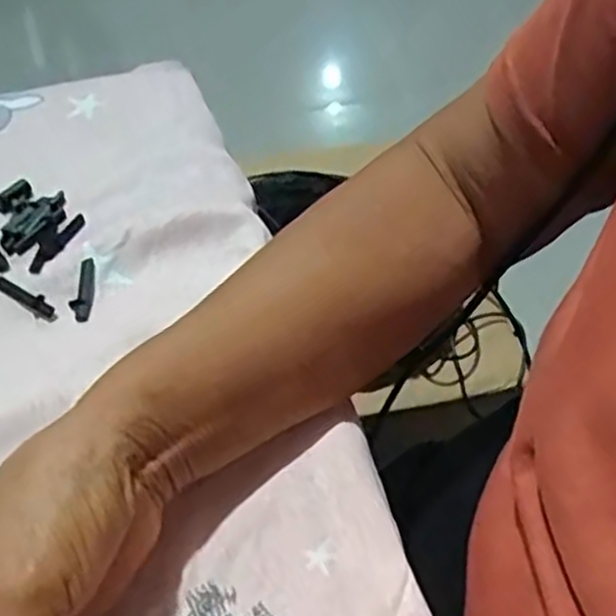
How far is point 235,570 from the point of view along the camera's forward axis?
1.015 feet

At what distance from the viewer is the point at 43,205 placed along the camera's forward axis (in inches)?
16.89

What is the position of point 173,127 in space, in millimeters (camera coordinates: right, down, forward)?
(-83, -112, 473)

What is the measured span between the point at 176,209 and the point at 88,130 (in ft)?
0.31

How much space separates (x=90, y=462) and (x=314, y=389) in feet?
0.35

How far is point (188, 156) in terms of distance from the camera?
45.6cm

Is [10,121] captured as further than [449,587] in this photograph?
Yes

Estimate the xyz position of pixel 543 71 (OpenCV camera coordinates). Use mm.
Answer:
(99, -99, 310)

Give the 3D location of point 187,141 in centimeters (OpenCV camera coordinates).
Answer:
(-7.3, -10.2, 46.4)

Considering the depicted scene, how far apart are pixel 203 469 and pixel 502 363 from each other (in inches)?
15.81

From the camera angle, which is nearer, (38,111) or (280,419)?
(280,419)

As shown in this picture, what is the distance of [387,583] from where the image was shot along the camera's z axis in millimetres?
307

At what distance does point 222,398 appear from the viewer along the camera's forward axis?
30.6 cm

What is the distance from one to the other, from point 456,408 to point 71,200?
0.36m

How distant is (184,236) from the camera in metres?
0.42

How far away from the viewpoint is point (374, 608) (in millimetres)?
300

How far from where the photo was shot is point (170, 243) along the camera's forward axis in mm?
416

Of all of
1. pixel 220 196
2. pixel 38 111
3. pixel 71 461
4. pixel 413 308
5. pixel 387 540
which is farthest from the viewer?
pixel 38 111

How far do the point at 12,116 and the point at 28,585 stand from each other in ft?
1.11

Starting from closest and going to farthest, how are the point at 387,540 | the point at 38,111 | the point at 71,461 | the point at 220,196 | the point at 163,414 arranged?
the point at 71,461 → the point at 163,414 → the point at 387,540 → the point at 220,196 → the point at 38,111

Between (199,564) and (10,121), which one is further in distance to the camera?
(10,121)

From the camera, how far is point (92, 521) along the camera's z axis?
0.25 meters

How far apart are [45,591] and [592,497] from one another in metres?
0.18
